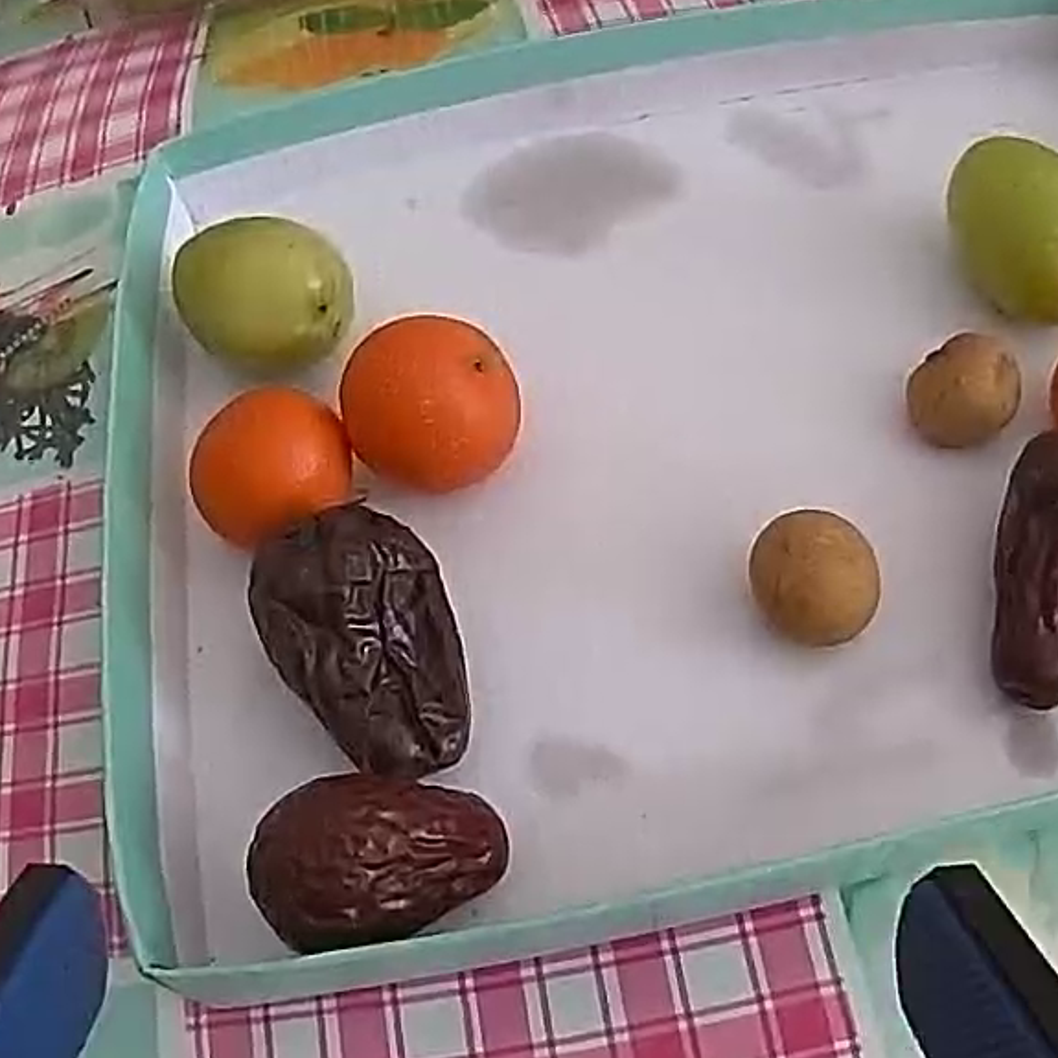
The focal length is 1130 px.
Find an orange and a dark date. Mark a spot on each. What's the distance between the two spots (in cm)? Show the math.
Orange: at (431, 394), depth ≈ 22.4 cm
Dark date: at (350, 600), depth ≈ 20.4 cm
Gap across the image ≈ 4.3 cm
Depth gap = 22.4 − 20.4 = 2.0 cm
Distance = √(gap across the image² + depth gap²) = √(4.3² + 2.0²) = 4.7 cm
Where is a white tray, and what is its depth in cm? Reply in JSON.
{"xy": [698, 236], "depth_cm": 27.8}
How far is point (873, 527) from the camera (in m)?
0.228
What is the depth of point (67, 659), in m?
0.245
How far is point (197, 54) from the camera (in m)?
0.365
